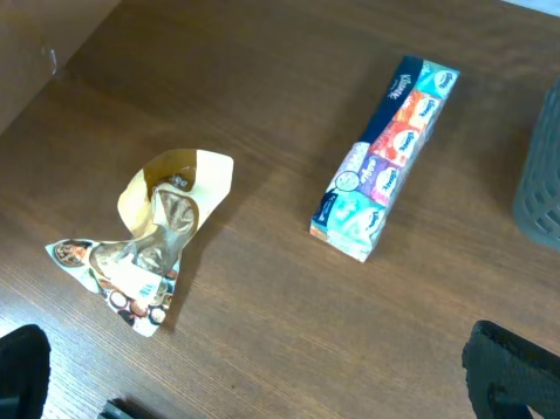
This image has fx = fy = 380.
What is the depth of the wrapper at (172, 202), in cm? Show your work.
Physical size ≈ 19.9 cm
Edge pixels: (97, 292), (215, 153)
Size in pixels = √((215 - 97)² + (292 - 153)²) = 182 px
Depth = focal length · physical size / size in pixels = 380 · 19.9 / 182 = 41.5 cm
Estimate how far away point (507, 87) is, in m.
0.523
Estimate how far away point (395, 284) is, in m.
0.430
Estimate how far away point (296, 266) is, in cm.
44.4
